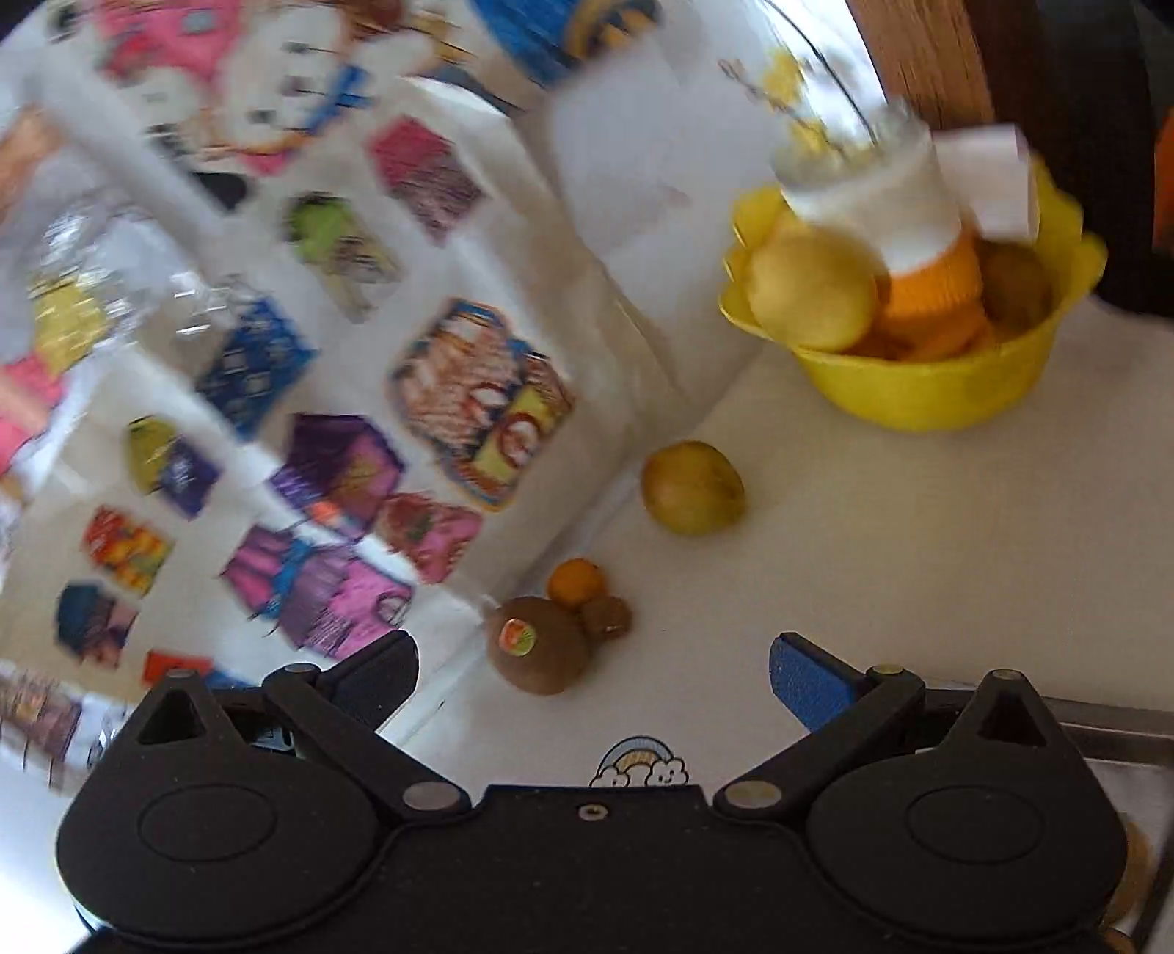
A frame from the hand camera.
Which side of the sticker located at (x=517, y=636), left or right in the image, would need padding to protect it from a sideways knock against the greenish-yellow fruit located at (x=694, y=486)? Right.
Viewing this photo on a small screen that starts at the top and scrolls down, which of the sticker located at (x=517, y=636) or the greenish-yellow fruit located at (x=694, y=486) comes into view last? The sticker.
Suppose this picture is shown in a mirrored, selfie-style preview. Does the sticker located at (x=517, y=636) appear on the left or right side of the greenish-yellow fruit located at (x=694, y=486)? Right.
